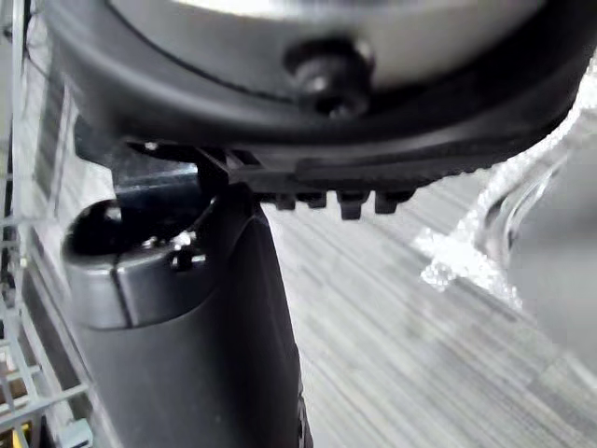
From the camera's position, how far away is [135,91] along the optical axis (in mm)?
47

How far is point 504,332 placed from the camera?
2.085 feet

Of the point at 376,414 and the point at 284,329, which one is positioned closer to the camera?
the point at 284,329

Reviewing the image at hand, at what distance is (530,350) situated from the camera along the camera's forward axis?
0.614 m

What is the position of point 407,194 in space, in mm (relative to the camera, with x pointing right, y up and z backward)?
(33, 11, -93)

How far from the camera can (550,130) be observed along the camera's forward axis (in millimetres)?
61

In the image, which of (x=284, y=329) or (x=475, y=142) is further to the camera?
(x=284, y=329)

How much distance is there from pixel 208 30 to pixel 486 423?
3.121 ft

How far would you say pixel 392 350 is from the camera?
796 mm

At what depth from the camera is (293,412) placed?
81 mm

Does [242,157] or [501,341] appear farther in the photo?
[501,341]

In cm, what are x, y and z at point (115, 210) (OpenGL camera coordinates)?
(-4.1, 0.4, -6.1)

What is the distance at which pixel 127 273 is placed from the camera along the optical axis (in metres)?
0.048

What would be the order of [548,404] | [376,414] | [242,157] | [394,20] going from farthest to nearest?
[376,414] > [548,404] > [242,157] > [394,20]

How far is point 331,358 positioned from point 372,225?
18.54 inches

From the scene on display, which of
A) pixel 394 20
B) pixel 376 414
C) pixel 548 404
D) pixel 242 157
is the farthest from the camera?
pixel 376 414

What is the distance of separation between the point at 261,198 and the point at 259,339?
0.040 meters

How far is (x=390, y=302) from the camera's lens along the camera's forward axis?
76.9cm

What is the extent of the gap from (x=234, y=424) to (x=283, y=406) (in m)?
0.017

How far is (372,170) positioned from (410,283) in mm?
725

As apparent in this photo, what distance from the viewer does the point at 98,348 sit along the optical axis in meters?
0.053

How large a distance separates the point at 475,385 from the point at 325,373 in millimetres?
441

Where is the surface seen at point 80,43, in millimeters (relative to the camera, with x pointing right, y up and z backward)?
(-35, 29, -44)
